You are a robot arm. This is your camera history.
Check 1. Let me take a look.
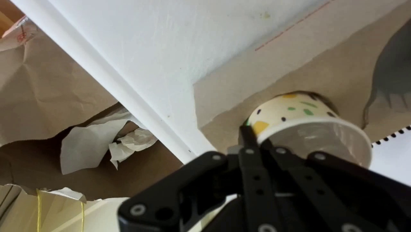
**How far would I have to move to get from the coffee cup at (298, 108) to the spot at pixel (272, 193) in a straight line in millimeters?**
I get 82 millimetres.

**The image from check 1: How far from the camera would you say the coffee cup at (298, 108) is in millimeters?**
I'd say 153 millimetres.

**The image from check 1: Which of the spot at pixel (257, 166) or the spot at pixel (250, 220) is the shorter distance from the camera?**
The nearer one is the spot at pixel (250, 220).

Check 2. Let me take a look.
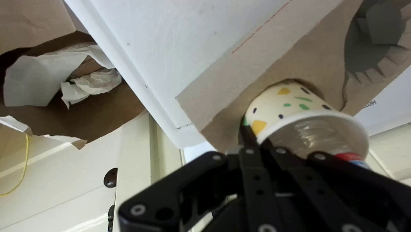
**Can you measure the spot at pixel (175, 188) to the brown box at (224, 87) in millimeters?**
Somewhere around 105 millimetres.

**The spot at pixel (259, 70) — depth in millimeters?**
It's 172 millimetres away.

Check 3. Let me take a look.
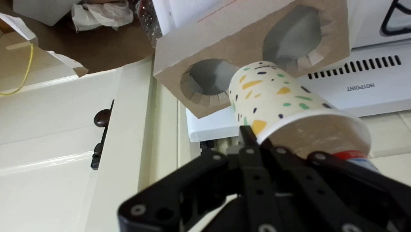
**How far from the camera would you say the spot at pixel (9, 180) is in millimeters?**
Close to 642 millimetres.

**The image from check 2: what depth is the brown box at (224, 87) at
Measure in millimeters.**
I'd estimate 184 millimetres.

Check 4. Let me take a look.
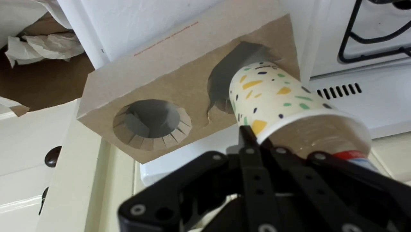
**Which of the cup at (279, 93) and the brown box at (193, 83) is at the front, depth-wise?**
The cup is nearer the lens.

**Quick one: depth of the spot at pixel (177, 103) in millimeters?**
Its depth is about 235 millimetres.

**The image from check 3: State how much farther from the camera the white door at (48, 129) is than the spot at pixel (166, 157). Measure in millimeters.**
266 millimetres behind.

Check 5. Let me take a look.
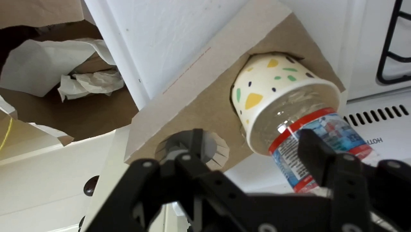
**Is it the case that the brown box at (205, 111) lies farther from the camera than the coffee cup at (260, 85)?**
Yes

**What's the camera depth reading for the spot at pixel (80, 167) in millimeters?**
741 millimetres.

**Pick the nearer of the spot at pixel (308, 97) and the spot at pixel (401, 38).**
The spot at pixel (308, 97) is closer.

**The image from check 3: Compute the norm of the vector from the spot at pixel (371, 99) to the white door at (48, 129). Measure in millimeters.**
That's roughly 844 millimetres.

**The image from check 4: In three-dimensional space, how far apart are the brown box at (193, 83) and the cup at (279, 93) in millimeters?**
My estimate is 86 millimetres.

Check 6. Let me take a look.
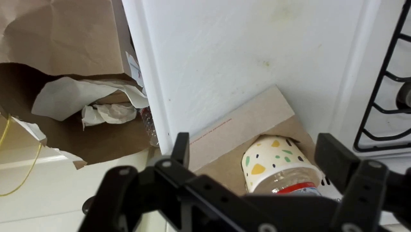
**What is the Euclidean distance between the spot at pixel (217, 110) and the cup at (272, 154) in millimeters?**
Approximately 106 millimetres.

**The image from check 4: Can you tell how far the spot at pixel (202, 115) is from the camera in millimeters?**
253 millimetres.

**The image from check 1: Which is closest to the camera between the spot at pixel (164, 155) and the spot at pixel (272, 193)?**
The spot at pixel (272, 193) is in front.

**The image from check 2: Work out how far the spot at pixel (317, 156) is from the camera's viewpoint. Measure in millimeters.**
It's roughly 120 millimetres from the lens.

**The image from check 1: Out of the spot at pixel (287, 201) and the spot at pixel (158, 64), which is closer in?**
The spot at pixel (287, 201) is the nearer one.

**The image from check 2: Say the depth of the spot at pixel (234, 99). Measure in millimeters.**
Estimated at 175 millimetres.

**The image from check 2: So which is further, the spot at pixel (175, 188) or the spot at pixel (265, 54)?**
The spot at pixel (265, 54) is farther.

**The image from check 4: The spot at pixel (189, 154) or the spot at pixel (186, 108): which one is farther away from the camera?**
The spot at pixel (189, 154).

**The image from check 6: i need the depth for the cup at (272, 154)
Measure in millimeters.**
The cup at (272, 154) sits about 264 millimetres away.

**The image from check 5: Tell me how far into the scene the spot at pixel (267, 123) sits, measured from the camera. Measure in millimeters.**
The camera is 182 millimetres from the spot at pixel (267, 123).

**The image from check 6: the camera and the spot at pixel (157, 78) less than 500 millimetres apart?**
Yes

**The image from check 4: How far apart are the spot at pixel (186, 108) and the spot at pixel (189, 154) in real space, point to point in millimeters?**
That's roughly 150 millimetres.

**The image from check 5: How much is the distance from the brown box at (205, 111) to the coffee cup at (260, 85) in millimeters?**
Estimated: 65 millimetres.

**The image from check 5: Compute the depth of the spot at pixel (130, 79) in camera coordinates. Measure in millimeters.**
Somewhere near 290 millimetres.

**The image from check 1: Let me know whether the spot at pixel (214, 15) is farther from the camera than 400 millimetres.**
No

